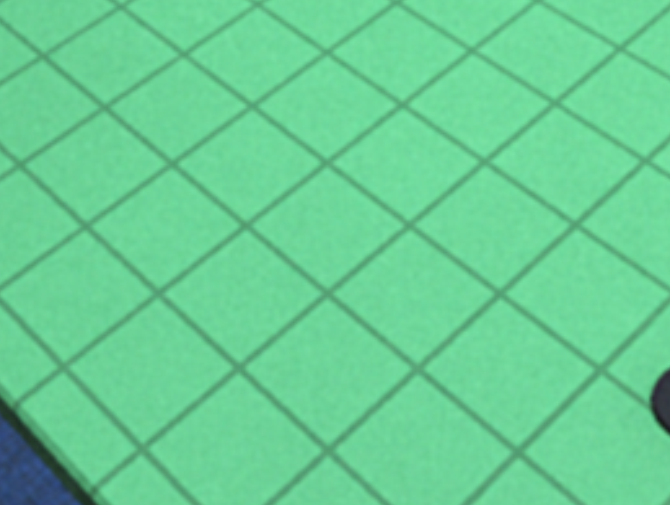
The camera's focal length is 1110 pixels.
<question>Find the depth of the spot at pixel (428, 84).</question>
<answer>I'd estimate 354 mm.</answer>
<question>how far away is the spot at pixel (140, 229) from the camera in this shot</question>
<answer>Roughly 320 mm.</answer>
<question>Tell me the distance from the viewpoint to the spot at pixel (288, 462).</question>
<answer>278 mm.</answer>
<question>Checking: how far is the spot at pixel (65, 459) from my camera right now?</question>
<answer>Close to 278 mm.</answer>
